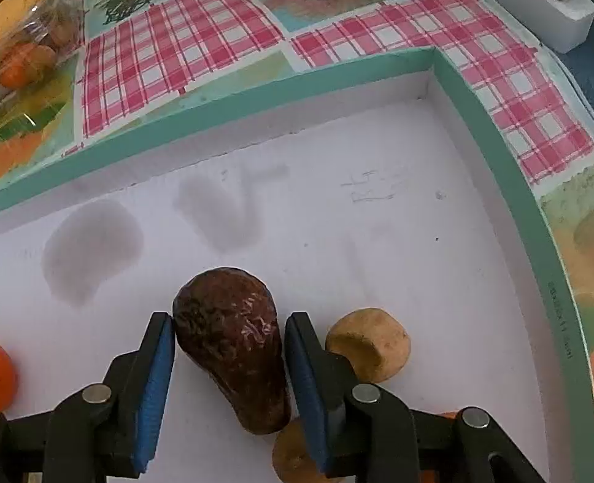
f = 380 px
As for point (493,396) and point (86,206), the farther away is point (86,206).
The distance separating point (493,396) and point (347,181) is roughly 102 mm.
From the camera's viewpoint, the farther of point (113,63) and point (337,423) is point (113,63).
From point (337,423) to point (198,208) it is 110 mm.
The camera is separated from point (347,181) by 151 mm.
